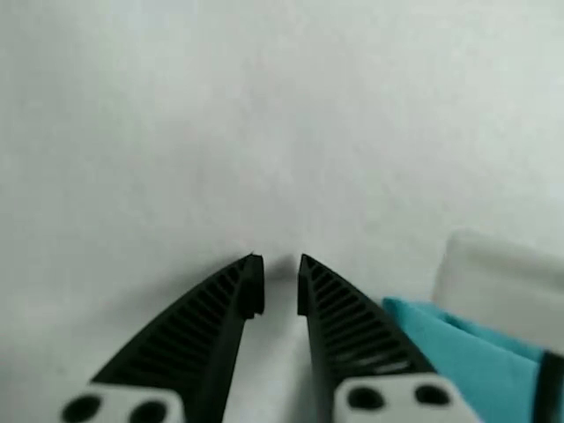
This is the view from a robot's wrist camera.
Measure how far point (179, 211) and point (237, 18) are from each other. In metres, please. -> roughly 0.064 metres
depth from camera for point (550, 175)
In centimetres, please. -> roughly 13.7 centimetres
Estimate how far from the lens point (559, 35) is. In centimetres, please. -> roughly 13.5 centimetres
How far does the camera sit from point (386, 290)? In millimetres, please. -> roughly 136 millimetres
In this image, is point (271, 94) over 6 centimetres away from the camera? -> yes
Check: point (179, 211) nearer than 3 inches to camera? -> no
